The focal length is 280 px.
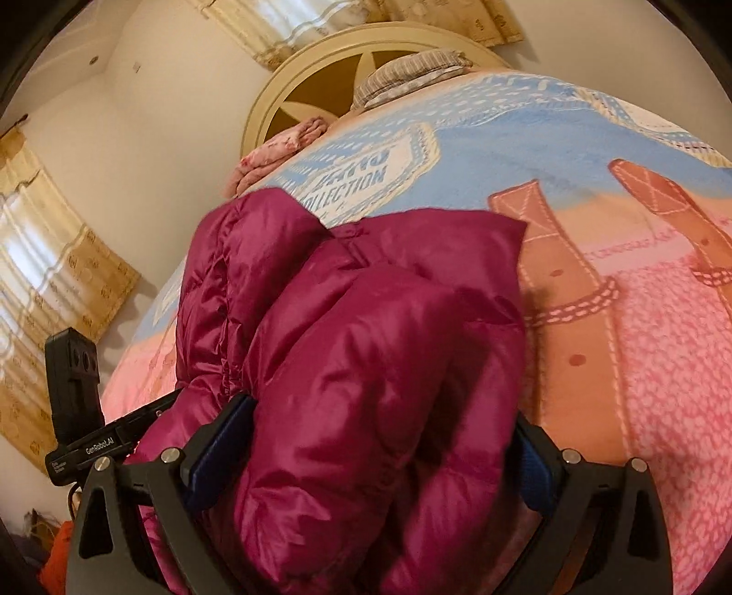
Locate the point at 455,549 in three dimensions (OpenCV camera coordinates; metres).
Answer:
(0.027, 0.071, 0.060)

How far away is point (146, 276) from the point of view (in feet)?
4.530

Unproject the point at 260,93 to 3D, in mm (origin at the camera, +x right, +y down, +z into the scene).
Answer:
(-632, -1290, 1167)

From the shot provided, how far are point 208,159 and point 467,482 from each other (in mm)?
2244

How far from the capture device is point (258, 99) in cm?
119.5

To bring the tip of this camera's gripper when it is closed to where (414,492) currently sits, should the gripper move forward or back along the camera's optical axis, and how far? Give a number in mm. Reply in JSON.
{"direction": "back", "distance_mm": 57}

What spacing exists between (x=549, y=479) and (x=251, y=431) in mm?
97

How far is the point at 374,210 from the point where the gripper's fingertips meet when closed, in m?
0.197

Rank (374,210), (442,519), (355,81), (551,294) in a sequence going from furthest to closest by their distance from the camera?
(355,81)
(374,210)
(551,294)
(442,519)

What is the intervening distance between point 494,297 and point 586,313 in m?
0.054

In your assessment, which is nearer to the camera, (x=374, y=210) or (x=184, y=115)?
(x=374, y=210)

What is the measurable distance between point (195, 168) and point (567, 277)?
2.346 meters

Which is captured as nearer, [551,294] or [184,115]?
[551,294]

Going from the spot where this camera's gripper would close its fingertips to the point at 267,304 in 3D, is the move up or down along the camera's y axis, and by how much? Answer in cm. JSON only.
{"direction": "up", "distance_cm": 4.1}

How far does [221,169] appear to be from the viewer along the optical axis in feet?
5.380

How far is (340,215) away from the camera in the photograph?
11.95 inches

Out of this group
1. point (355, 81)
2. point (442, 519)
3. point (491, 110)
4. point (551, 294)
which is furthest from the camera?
point (355, 81)

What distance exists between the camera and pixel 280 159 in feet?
3.470

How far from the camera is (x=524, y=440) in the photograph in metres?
0.073

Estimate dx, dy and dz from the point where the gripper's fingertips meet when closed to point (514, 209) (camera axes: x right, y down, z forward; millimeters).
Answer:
(98, -108, 33)

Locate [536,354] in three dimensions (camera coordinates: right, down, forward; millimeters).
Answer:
(70, 16, 101)

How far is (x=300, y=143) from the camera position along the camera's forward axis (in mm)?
1040

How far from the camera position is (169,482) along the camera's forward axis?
48mm

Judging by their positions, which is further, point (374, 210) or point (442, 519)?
point (374, 210)

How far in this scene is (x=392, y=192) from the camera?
0.274m

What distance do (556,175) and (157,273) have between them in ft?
6.621

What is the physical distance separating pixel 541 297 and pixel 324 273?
0.099m
